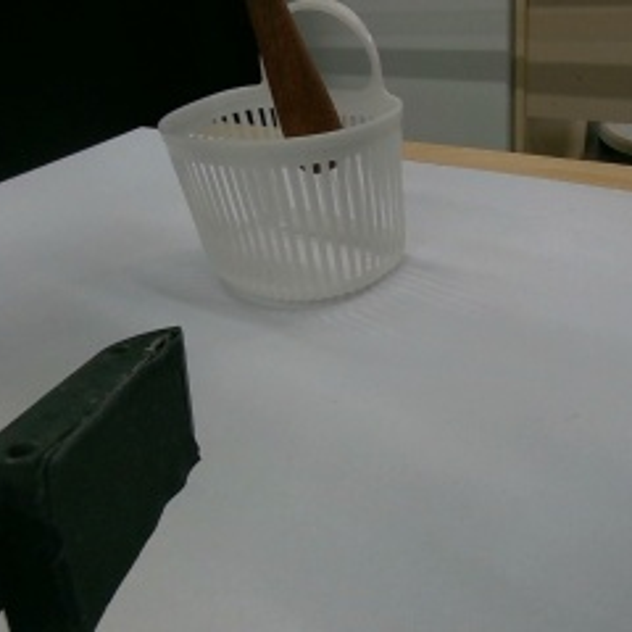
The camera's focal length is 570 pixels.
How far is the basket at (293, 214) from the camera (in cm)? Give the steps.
Physical size ≈ 12.6 cm
Edges: (185, 200), (402, 118)
Size in the image = √((402 − 185)² + (200 − 118)²) = 232 px
Depth = focal length × physical size / size in the image = 570 × 12.6 / 232 = 31.0 cm
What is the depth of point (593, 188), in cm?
40.6
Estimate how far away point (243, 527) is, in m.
0.206
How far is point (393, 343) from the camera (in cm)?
28.4
